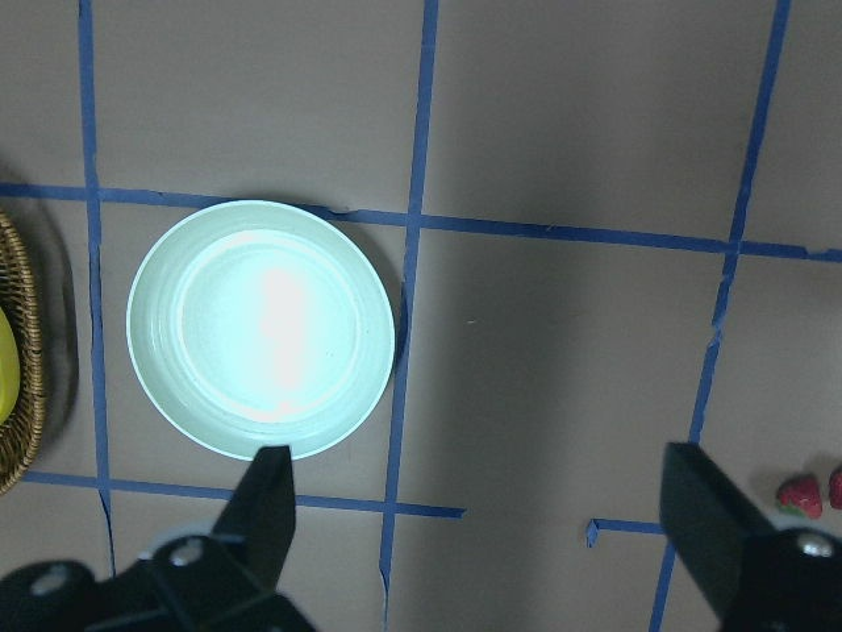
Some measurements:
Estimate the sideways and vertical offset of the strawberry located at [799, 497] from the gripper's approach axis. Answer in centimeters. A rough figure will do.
Right by 27 centimeters and down by 17 centimeters.
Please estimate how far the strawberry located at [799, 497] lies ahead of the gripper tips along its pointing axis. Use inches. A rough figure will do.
12 inches.
